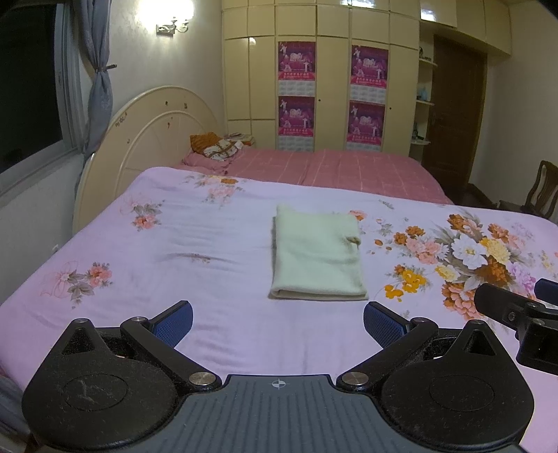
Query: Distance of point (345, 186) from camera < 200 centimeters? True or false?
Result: True
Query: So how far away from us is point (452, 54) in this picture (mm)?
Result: 2072
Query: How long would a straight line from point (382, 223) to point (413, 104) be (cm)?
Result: 242.3
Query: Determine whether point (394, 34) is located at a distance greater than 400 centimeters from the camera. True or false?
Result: False
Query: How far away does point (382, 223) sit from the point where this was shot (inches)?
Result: 26.8
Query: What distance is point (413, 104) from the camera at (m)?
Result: 2.271
